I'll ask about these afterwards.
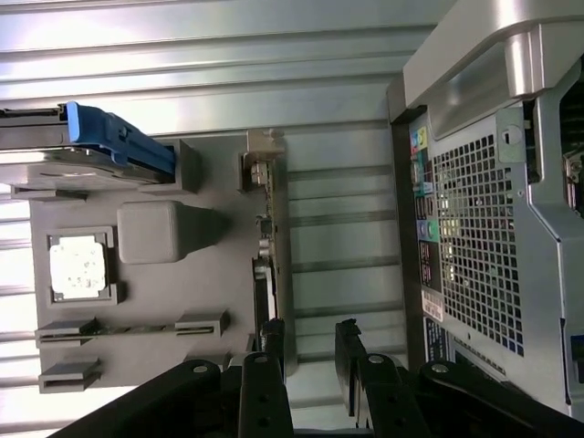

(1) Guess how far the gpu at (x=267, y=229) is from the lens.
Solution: ~22.9 centimetres.
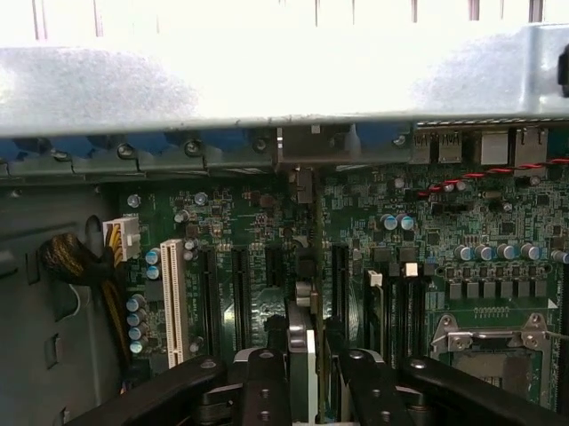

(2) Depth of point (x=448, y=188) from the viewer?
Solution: ~19.9 centimetres.
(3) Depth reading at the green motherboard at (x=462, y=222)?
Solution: ~21.3 centimetres.
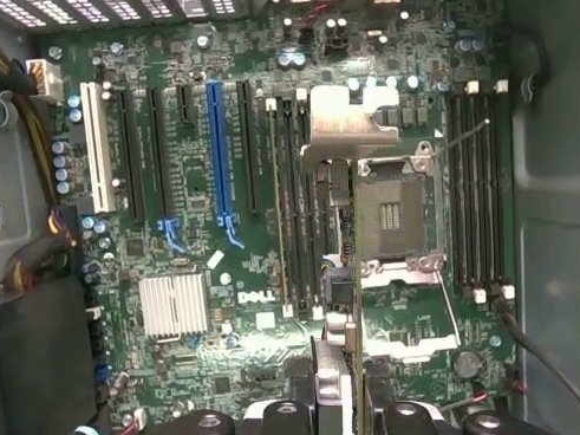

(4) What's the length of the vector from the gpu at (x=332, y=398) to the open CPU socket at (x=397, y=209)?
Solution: ~22.2 centimetres.
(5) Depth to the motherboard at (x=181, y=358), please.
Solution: ~33.7 centimetres.
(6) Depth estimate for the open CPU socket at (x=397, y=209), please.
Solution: ~32.9 centimetres.
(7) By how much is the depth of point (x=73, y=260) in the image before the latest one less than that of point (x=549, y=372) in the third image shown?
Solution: 14.5 centimetres.
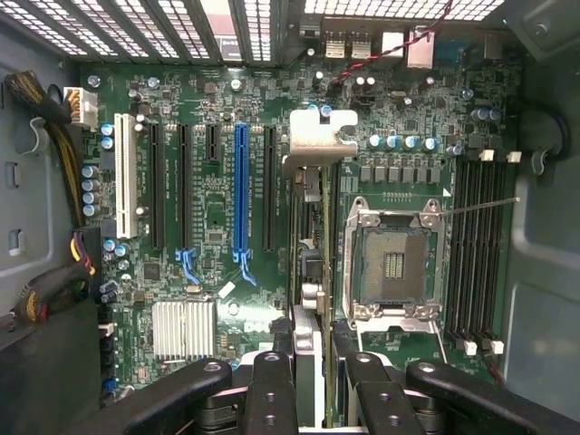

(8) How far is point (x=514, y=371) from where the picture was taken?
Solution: ~26.9 centimetres.
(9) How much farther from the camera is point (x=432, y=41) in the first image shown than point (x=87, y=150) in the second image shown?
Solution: 11.0 centimetres.
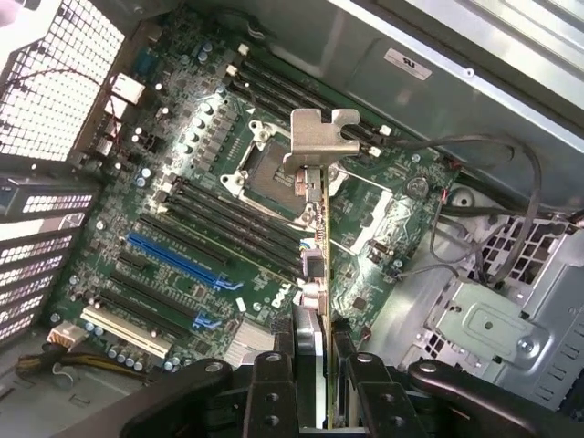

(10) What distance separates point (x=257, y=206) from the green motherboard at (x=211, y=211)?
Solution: ~4.3 centimetres.
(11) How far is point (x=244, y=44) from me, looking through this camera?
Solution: ~32.0 centimetres.
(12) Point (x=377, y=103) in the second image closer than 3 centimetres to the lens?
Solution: No.
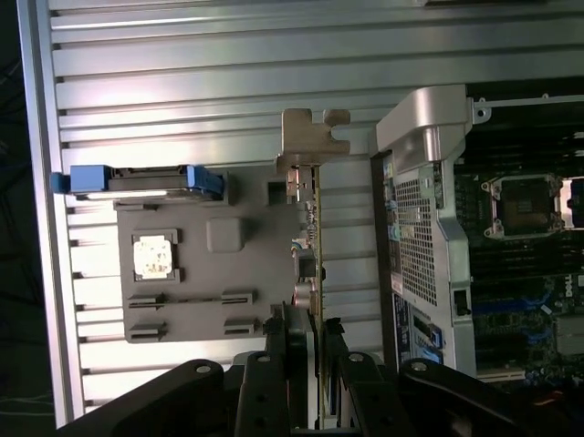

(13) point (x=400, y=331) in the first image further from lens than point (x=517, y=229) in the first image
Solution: Yes.
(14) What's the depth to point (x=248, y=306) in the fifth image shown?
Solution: ~34.3 centimetres.
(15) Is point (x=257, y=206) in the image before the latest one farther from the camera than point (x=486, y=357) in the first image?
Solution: Yes.
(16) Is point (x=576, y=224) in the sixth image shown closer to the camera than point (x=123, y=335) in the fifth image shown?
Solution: No.
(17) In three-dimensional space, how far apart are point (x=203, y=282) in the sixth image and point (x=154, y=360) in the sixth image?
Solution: ~11.9 centimetres.
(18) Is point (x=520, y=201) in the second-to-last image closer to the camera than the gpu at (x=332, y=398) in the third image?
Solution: No.
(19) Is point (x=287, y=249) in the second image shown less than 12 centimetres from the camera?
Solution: No.
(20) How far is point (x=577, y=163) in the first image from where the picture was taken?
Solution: ~29.0 centimetres.
